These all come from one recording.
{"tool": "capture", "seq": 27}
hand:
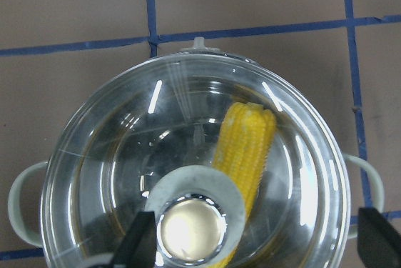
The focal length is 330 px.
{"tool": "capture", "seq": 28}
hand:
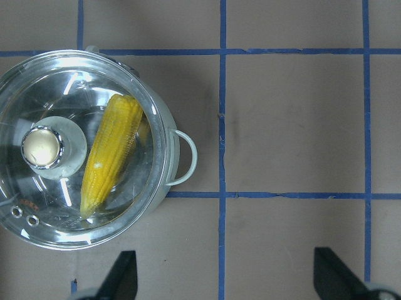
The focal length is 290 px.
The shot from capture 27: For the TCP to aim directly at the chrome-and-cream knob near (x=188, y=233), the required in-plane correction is 37 millimetres left and 30 millimetres down.
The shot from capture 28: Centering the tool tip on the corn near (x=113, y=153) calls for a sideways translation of 132 millimetres left.
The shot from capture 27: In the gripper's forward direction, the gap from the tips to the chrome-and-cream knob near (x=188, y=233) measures 39 millimetres.
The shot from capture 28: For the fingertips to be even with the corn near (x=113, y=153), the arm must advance 237 millimetres.
